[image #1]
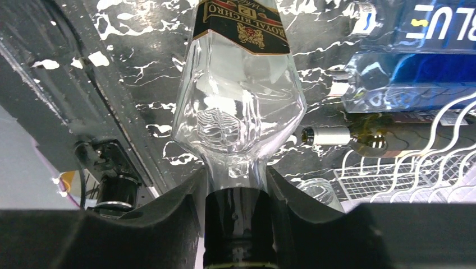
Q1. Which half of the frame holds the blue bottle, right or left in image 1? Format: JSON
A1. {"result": "right"}

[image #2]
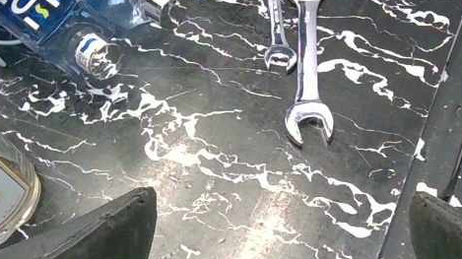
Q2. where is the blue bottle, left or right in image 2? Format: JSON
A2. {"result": "left"}

